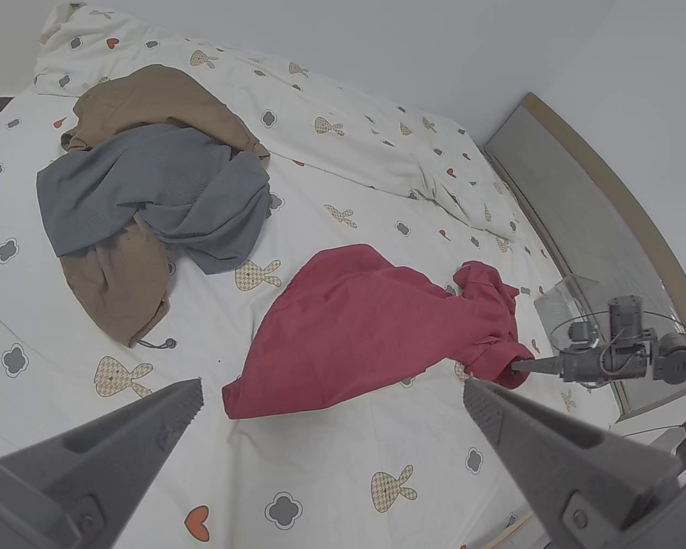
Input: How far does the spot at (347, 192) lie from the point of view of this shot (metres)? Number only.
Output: 0.68
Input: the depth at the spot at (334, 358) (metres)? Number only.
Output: 0.40
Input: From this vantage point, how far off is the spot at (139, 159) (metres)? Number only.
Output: 0.30
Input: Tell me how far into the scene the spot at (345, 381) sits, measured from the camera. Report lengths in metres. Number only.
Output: 0.39
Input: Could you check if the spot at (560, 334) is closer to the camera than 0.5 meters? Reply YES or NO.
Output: NO
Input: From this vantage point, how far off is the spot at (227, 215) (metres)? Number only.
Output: 0.38
